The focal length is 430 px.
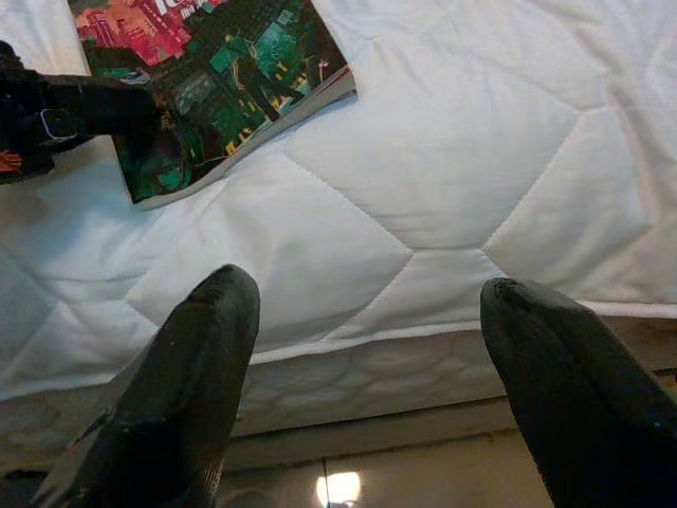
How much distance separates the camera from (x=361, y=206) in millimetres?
228

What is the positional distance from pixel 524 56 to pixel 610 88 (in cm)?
4.8

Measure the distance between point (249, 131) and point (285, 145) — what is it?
0.022 meters

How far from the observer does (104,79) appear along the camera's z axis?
0.218 m

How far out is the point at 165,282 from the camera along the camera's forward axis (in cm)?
23.2

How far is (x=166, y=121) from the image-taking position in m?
0.241

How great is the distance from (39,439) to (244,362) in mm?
366

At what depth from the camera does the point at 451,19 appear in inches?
9.73

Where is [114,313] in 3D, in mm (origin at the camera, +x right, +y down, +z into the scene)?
(-122, 34, 237)

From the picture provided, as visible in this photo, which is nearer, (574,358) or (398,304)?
(574,358)

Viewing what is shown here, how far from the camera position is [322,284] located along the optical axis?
0.236 meters

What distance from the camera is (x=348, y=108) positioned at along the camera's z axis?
0.768 feet

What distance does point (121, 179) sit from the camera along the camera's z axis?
0.232 meters

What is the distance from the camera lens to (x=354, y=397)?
1.168 ft

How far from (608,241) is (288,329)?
7.31 inches

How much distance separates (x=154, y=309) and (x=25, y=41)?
0.190 m

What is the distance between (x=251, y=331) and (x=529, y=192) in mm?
186

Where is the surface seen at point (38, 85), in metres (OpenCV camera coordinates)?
(-0.128, -0.072, 0.185)

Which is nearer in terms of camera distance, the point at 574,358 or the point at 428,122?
the point at 574,358

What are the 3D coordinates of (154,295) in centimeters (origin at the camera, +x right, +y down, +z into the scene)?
(-9.9, 2.4, 23.3)
